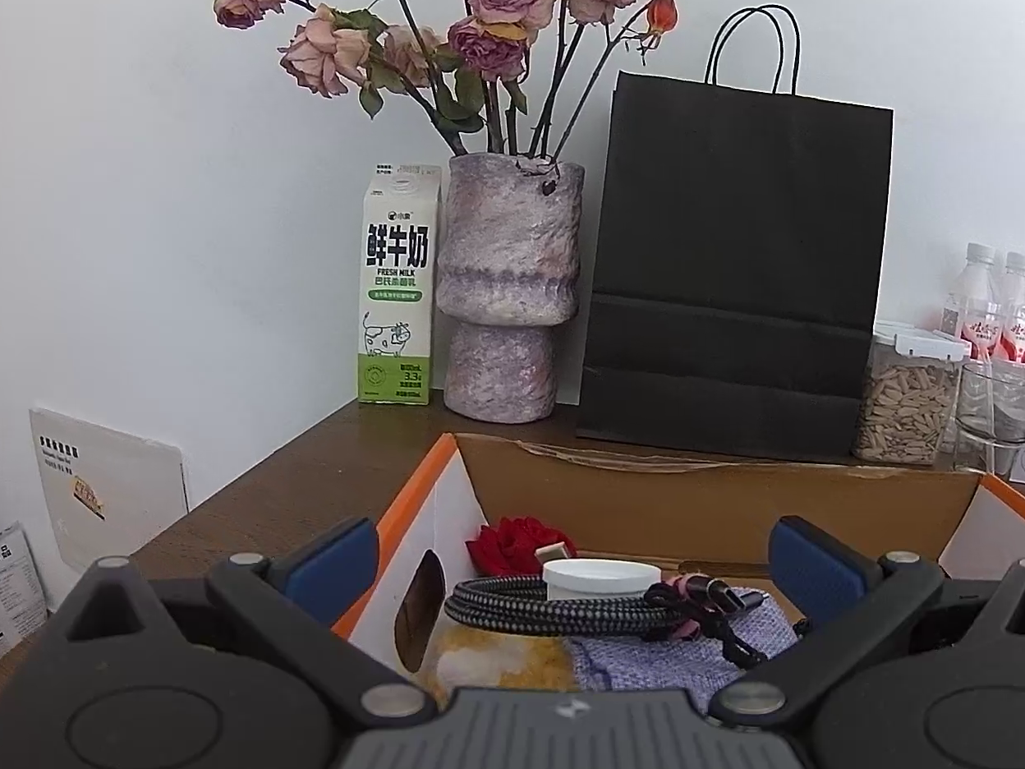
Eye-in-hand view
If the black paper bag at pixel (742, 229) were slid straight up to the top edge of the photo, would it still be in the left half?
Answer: no
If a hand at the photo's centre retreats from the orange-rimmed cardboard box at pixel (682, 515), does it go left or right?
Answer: left
